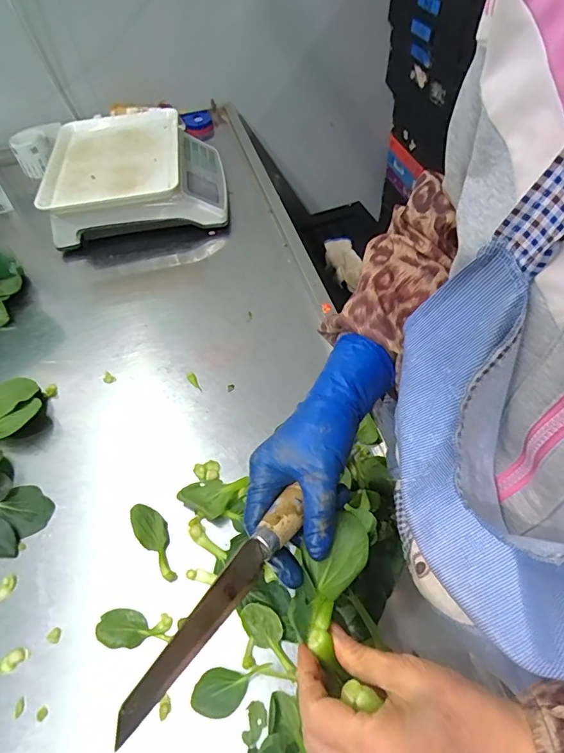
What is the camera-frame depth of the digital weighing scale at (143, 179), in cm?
74.2
